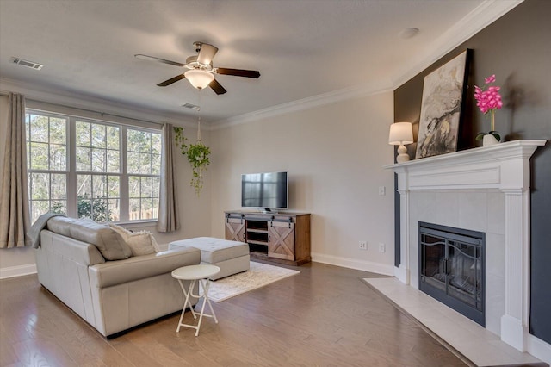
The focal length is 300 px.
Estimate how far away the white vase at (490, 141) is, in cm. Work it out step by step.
Opposite edges: (482, 141), (499, 141)
True size ≈ 13.7 cm
Size in pixels = 499 − 482 = 17 px
Distance from the camera = focal length × true size ÷ size in pixels = 300 × 13.7 ÷ 17 = 241.8 cm
